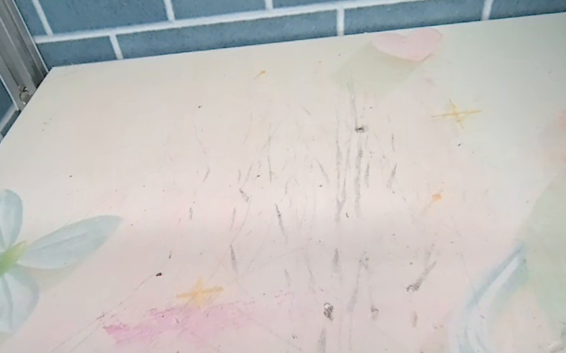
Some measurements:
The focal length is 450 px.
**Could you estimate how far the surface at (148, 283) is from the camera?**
236 millimetres from the camera.

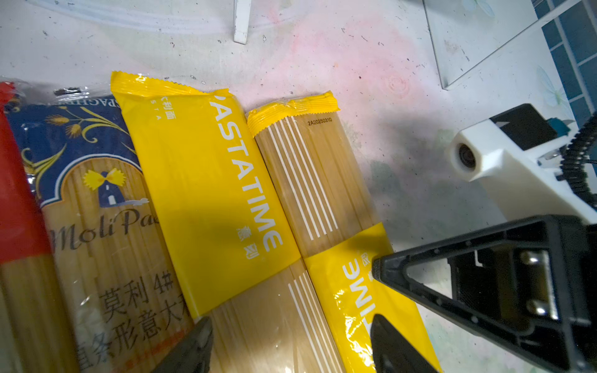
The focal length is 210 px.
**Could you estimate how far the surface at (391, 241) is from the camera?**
217 millimetres from the camera.

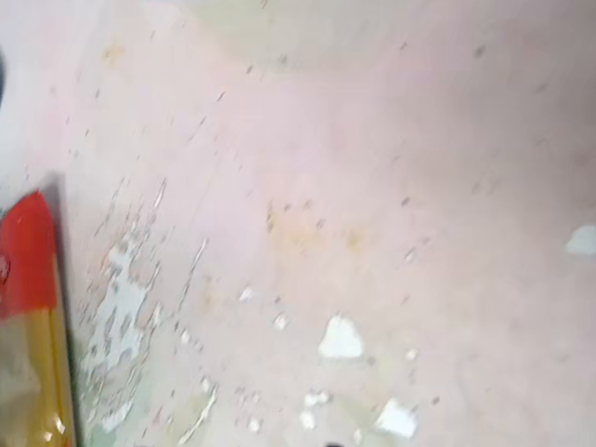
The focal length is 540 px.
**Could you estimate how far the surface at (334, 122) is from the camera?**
252 millimetres from the camera.

